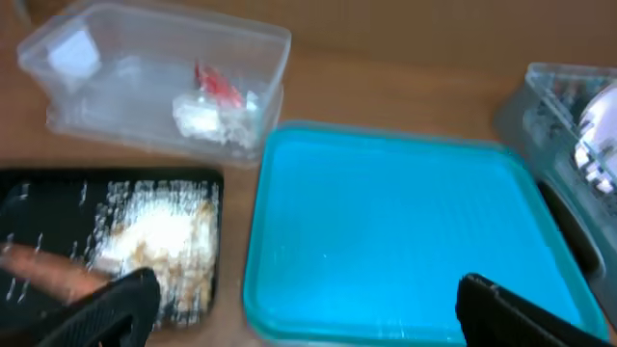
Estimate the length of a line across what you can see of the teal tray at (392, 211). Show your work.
Real span ≈ 41.5 cm
Edges: (252, 229), (566, 246)
Span in the image = sqrt((566 - 252)^2 + (246 - 229)^2) = 314 px
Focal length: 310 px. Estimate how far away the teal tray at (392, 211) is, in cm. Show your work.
Distance from the camera = focal length * real span / span in the image = 310 * 41.5 / 314 = 41.0 cm
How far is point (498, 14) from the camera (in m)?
0.578
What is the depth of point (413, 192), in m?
0.454
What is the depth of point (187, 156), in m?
0.439
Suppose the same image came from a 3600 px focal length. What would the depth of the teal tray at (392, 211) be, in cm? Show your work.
Distance from the camera = focal length * real span / span in the image = 3600 * 41.5 / 314 = 475.8 cm
